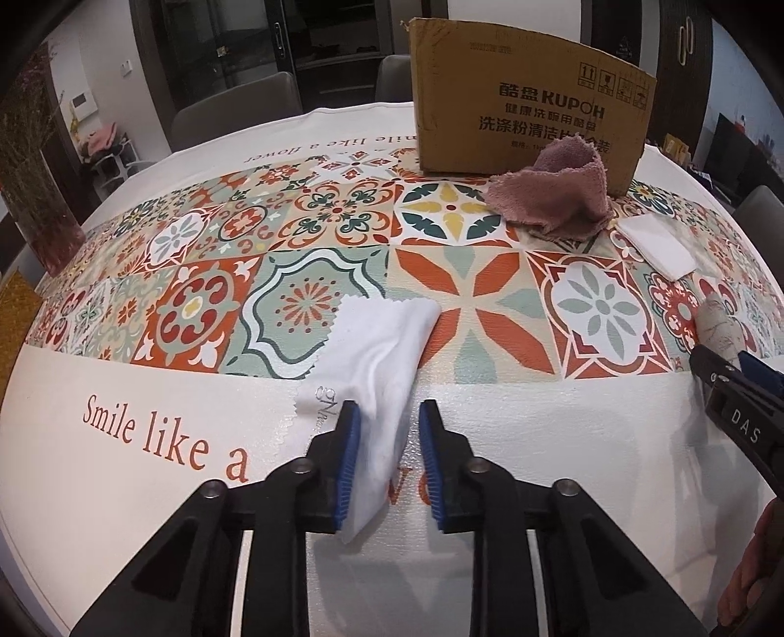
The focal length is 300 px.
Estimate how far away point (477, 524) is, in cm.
6.1
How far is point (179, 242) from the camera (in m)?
0.234
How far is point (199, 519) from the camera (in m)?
0.051
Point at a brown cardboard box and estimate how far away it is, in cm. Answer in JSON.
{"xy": [496, 91], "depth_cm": 17.1}
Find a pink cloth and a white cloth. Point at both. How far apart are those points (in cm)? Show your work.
Pink cloth: pixel (556, 197), depth ≈ 17.0 cm
White cloth: pixel (368, 359), depth ≈ 13.8 cm
Difference across the image ≈ 16.4 cm
Depth difference = 17.0 - 13.8 = 3.2 cm
Straight-line distance = √(difference across the image² + depth difference²) = √(16.4² + 3.2²) = 16.7 cm
